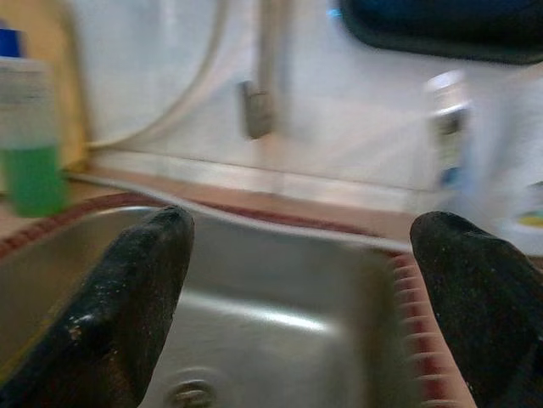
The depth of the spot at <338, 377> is 397 mm.
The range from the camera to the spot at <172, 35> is 462 mm.
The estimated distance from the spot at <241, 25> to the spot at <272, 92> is 93 mm.
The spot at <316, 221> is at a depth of 444 mm.
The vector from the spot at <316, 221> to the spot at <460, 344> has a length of 367 mm.
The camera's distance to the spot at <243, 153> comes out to 502 mm.
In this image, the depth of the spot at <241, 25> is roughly 437 mm.
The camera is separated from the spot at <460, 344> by 78 mm.
